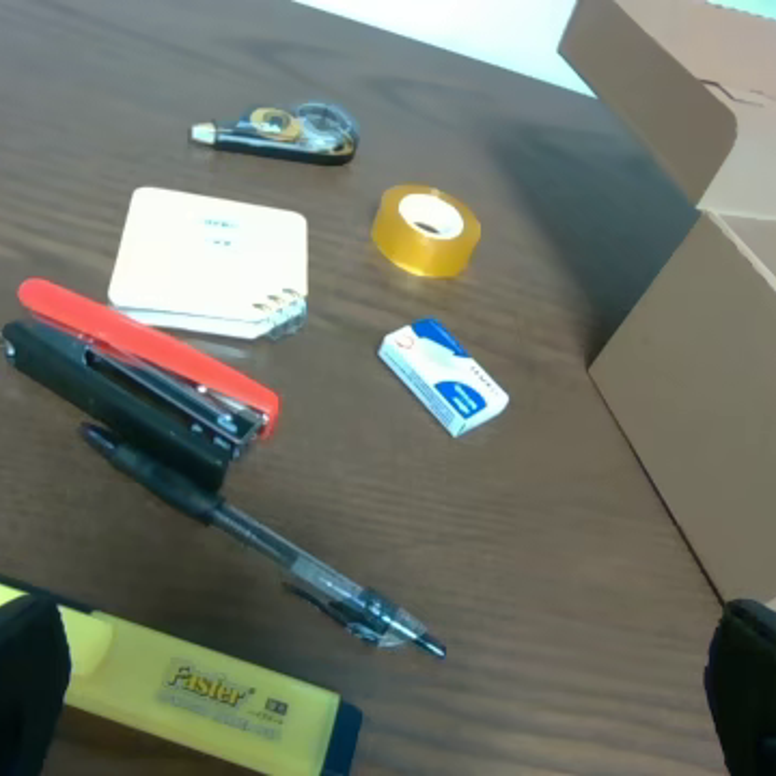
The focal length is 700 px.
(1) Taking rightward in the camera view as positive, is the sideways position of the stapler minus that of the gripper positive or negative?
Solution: negative
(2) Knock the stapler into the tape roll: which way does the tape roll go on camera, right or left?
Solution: right
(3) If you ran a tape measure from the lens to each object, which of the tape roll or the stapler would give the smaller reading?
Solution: the stapler
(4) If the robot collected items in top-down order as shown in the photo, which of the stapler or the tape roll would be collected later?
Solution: the stapler
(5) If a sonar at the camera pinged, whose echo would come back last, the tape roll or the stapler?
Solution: the tape roll
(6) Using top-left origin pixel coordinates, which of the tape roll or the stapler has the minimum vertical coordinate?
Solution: the tape roll
